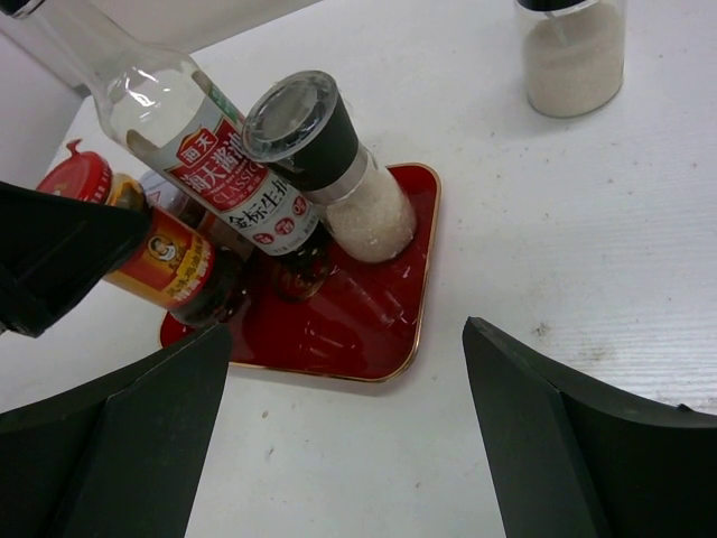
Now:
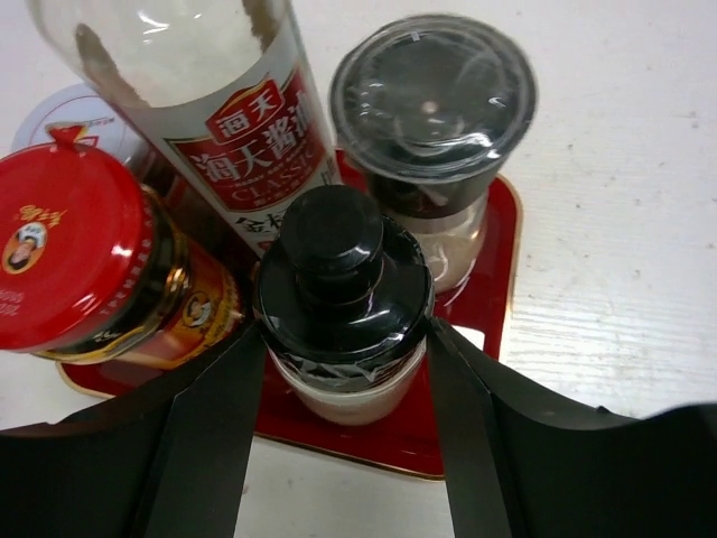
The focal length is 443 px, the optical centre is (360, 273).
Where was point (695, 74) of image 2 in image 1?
hidden
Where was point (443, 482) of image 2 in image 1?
[396, 393]
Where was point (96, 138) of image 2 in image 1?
[159, 192]
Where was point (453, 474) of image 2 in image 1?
on the gripper
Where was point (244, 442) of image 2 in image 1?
on the gripper
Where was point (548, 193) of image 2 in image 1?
[474, 172]
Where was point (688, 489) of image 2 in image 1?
on the gripper
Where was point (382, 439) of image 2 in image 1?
[352, 367]
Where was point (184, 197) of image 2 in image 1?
[215, 222]
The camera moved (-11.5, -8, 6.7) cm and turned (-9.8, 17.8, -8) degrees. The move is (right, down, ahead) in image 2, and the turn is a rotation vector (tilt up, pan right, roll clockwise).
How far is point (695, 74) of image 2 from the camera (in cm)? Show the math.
Match in image 1: hidden, so can't triangulate
Estimated depth ≈ 27.8 cm
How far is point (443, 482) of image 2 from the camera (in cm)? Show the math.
Match in image 1: (396, 393)
Lens distortion: small
Corrected for the turn = (396, 393) rotated by (9.8, -17.8, 8) degrees = (246, 311)
Parallax in x = 246 - 443 = -197 px
Pixels from centre = 246 - 360 = -114 px
Depth = (focal length × move right - pixels from centre × move ahead) / parallax = (443 × (-11.5) - (-114) × 6.7) / (-197) = (-5094.5 - (-763.8)) / (-197) = -4330.7 / (-197) = 22.0 cm
